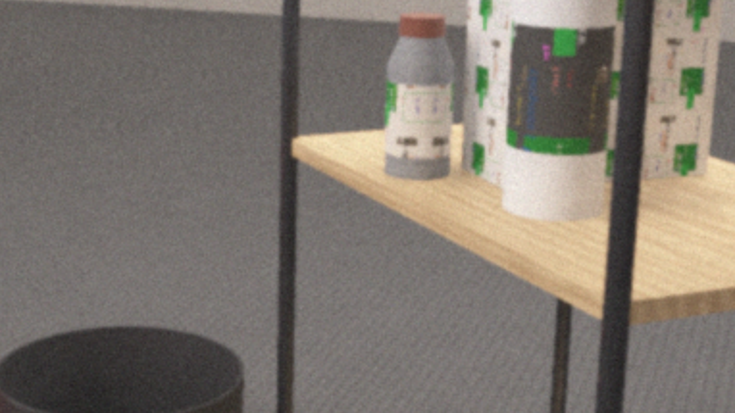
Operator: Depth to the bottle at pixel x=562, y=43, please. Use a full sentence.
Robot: The range from the camera to the bottle at pixel x=562, y=43 is 0.784 m.
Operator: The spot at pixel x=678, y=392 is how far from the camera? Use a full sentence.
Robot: From where the picture was taken, the spot at pixel x=678, y=392 is about 1.366 m away.
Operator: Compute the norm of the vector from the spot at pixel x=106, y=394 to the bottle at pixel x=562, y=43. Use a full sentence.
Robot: The direct distance between the spot at pixel x=106, y=394 and the bottle at pixel x=562, y=43 works out to 0.574 m.
